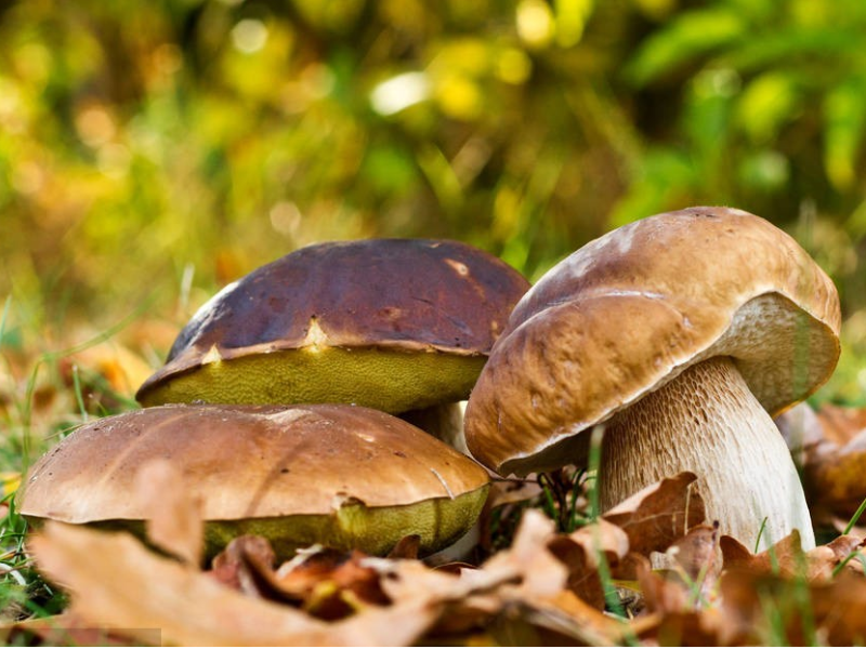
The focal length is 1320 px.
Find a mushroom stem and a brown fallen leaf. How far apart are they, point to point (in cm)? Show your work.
Mushroom stem: at (709, 450), depth ≈ 40.3 cm
Brown fallen leaf: at (170, 511), depth ≈ 31.3 cm
Difference in the image plane ≈ 14.7 cm
Depth difference = 40.3 - 31.3 = 9.0 cm
Total distance = √(difference in the image plane² + depth difference²) = √(14.7² + 9.0²) = 17.2 cm
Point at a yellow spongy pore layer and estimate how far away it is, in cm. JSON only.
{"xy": [339, 527], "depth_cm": 36.1}
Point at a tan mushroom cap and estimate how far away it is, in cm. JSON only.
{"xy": [269, 473], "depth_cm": 35.9}
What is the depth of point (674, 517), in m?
0.379
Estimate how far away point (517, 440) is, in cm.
38.2
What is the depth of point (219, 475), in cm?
35.7
